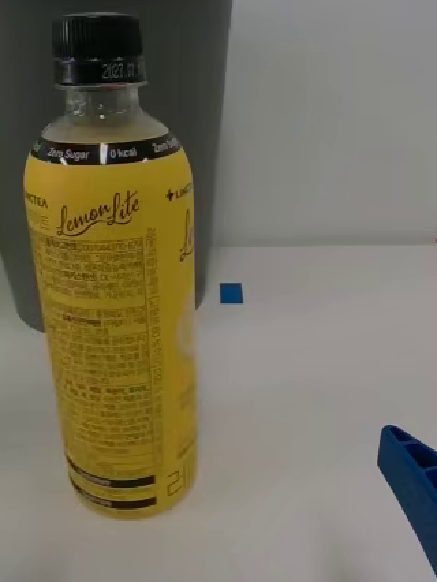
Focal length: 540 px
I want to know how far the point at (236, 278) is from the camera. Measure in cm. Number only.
48.0
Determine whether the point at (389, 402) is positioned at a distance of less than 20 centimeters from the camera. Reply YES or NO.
NO.
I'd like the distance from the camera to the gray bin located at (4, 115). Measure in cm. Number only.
30.7
